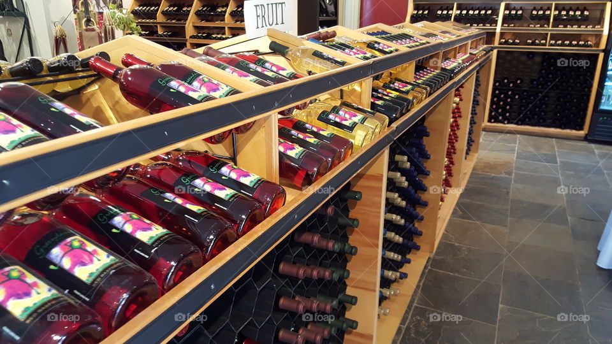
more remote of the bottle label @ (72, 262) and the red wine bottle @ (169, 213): the red wine bottle
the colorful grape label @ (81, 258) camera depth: 0.644 metres
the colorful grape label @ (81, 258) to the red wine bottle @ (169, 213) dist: 0.148 metres
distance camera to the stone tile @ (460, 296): 1.812 metres
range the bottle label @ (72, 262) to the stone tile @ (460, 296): 1.453 metres
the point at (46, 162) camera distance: 0.550 metres
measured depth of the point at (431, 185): 1.957 metres
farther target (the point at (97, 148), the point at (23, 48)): the point at (23, 48)
